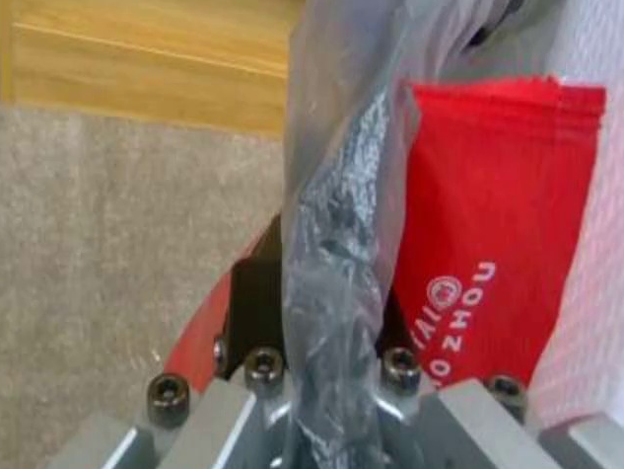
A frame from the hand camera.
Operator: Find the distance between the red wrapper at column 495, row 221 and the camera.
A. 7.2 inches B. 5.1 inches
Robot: B.
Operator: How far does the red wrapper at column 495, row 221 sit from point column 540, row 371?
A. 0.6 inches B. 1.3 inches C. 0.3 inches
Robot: B.
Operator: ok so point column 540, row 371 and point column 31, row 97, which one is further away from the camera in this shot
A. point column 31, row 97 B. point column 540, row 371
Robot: A.
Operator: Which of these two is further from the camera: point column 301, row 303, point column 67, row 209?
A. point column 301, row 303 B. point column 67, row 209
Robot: B.
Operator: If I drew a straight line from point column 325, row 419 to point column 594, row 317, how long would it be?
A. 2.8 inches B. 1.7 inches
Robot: A.
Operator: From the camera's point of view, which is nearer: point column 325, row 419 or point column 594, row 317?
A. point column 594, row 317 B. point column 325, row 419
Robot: B.
